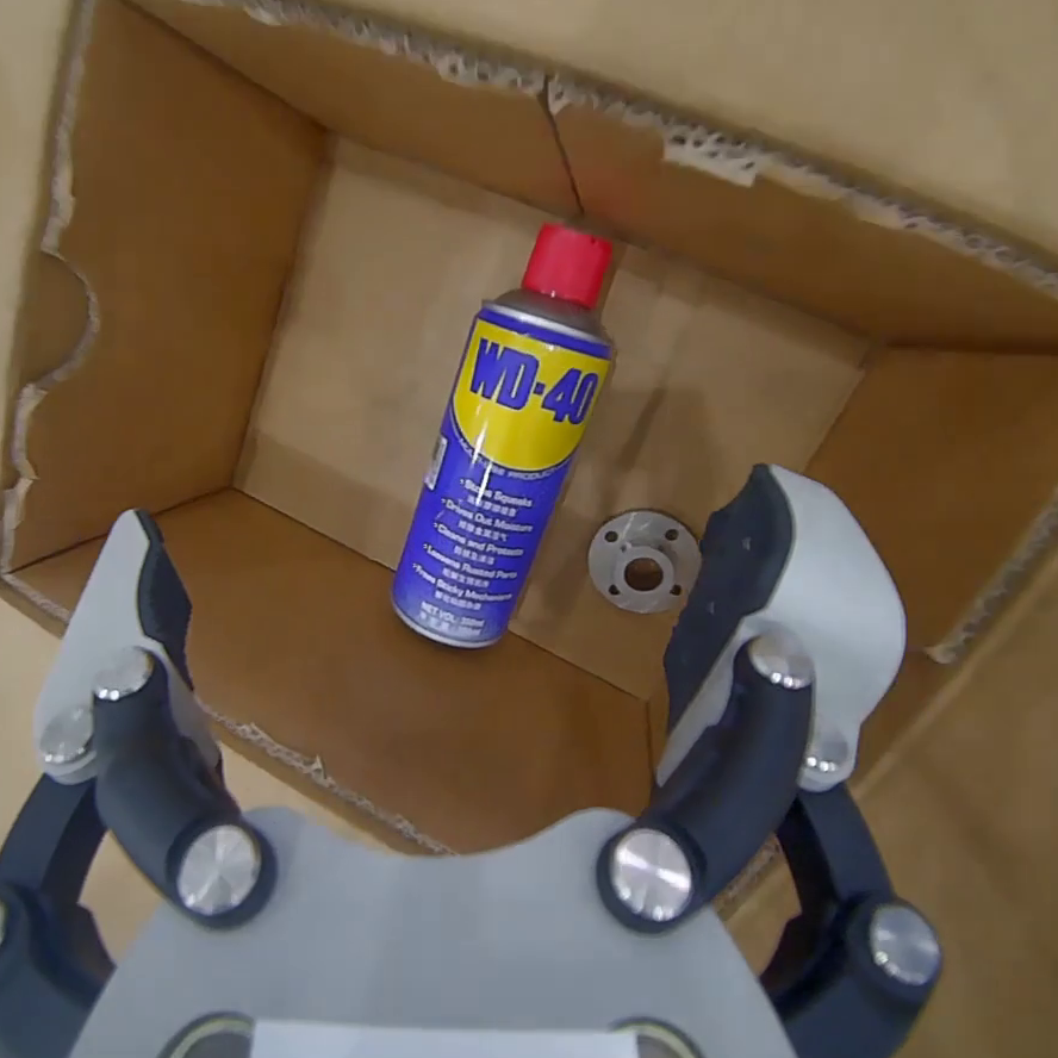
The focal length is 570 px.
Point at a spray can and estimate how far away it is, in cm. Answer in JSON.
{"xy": [534, 368], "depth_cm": 23.3}
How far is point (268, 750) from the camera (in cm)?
20.6
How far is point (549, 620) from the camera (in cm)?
32.8
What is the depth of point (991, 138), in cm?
10.2
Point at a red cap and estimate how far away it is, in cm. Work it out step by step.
Position in the image: (566, 267)
Endpoints: (532, 252), (604, 276)
Span in the image = sqrt((604 - 532)**2 + (276 - 252)**2) = 76 px
Physical span ~ 3.3 cm
Depth = focal length * physical span / span in the image = 570 * 3.3 / 76 = 24.8 cm
